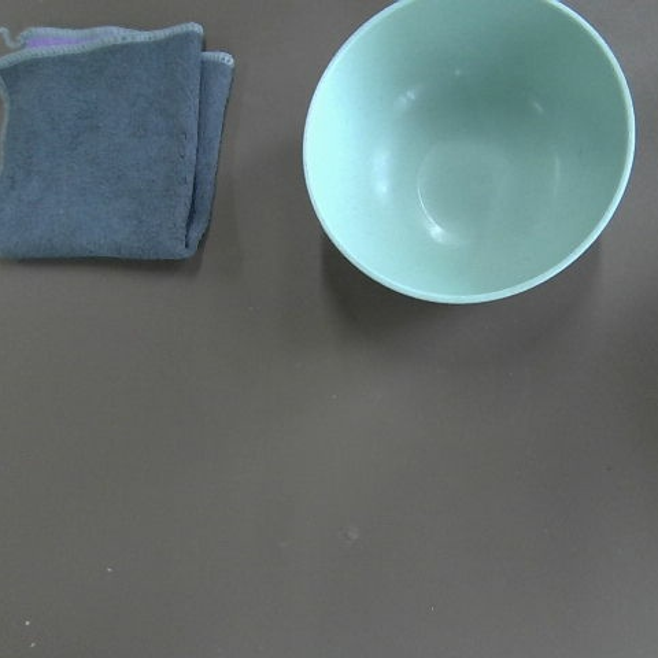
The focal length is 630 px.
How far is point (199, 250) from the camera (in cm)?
33.4
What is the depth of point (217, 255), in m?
0.332
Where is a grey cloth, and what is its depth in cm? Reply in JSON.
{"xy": [115, 110], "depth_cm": 34.2}
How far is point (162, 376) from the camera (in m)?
0.330
